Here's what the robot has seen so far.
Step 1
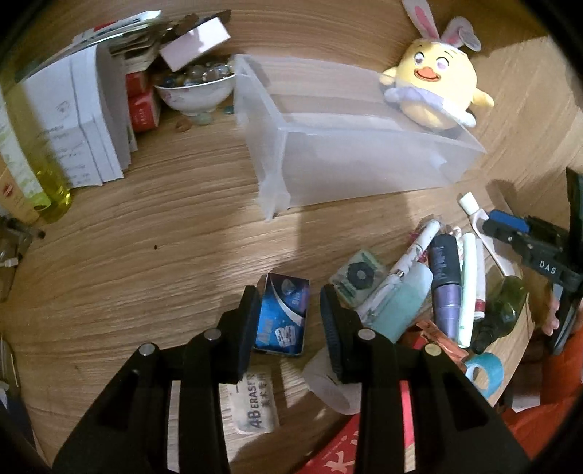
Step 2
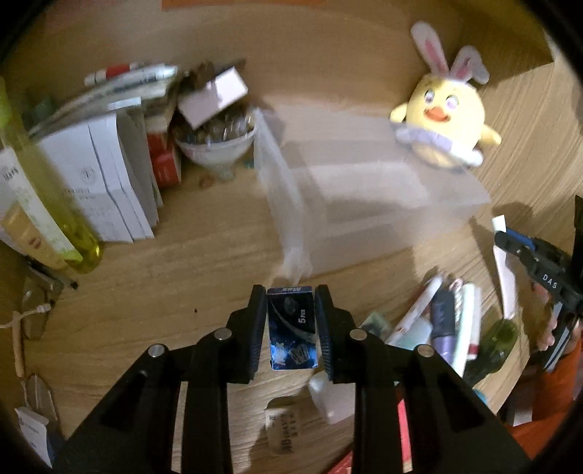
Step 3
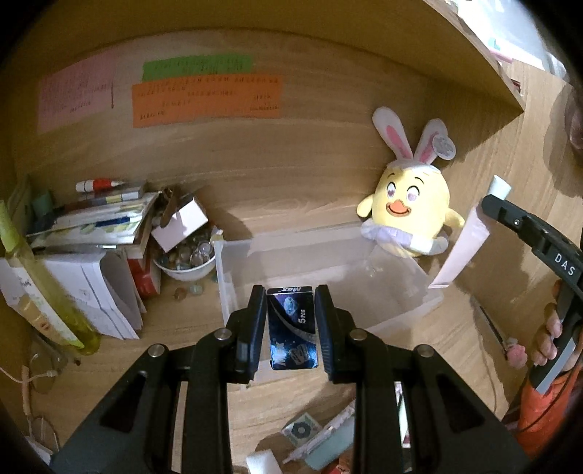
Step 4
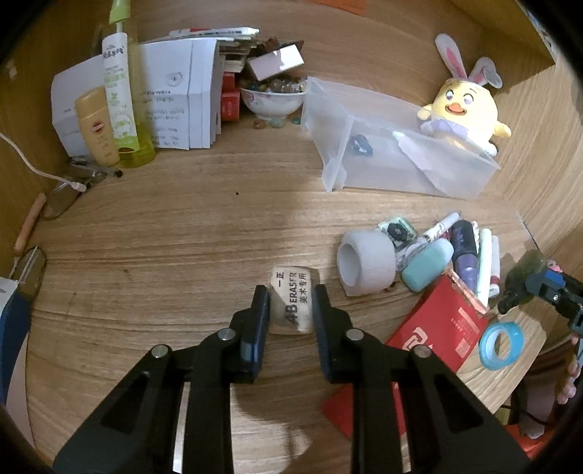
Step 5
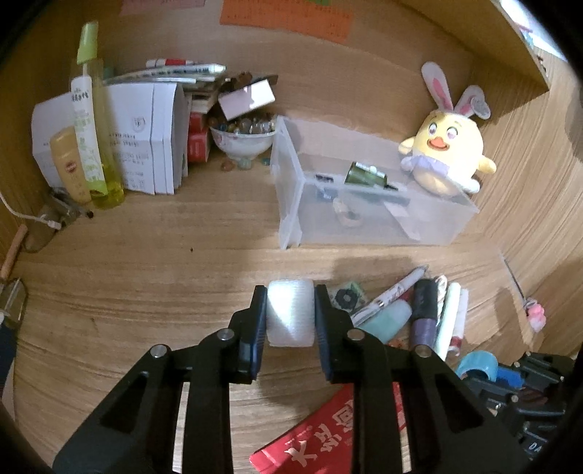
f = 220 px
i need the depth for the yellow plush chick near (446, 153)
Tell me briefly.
Roughly 311 mm from the viewpoint.
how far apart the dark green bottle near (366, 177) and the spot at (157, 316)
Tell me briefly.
About 279 mm.
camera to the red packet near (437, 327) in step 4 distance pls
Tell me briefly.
It's about 112 mm away.
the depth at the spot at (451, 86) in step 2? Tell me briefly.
Approximately 235 mm.
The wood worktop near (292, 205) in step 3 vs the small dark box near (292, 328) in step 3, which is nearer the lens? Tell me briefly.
The nearer one is the small dark box.
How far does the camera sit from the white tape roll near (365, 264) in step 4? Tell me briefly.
118 mm from the camera.
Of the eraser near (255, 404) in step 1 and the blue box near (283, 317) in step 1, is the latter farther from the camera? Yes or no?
Yes.
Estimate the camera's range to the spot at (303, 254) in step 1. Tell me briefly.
154 mm.
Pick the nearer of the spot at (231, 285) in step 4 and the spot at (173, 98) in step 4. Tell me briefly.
the spot at (231, 285) in step 4
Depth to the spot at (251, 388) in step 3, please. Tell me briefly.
The depth is 200 mm.
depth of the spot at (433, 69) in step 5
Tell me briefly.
I'd estimate 280 mm.
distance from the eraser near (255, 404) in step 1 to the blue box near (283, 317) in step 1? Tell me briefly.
Close to 53 mm.
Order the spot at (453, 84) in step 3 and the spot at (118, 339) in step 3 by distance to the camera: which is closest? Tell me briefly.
Should be the spot at (118, 339) in step 3.
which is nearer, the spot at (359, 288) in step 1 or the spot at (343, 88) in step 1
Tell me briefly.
The closer one is the spot at (359, 288) in step 1.
